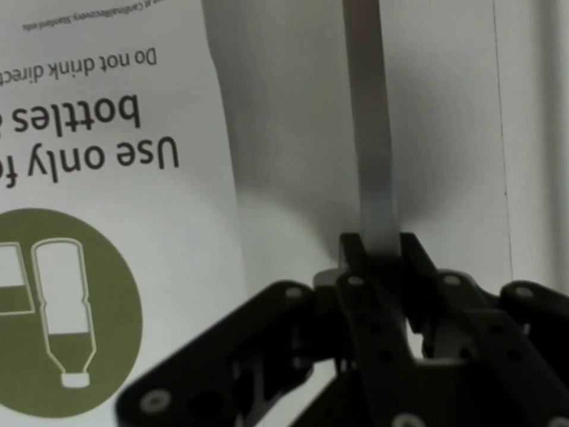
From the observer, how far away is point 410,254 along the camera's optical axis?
146 millimetres

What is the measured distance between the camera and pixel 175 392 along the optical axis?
3.36 inches

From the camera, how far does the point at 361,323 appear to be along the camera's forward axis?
0.324 feet

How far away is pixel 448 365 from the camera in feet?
0.31

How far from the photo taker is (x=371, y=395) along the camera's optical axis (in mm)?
75

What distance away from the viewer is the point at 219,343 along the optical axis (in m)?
0.10

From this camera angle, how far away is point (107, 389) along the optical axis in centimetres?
20.2

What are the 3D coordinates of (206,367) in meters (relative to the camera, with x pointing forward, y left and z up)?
(0.091, 0.016, -0.032)

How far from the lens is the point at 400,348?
90mm

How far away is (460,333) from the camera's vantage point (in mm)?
98
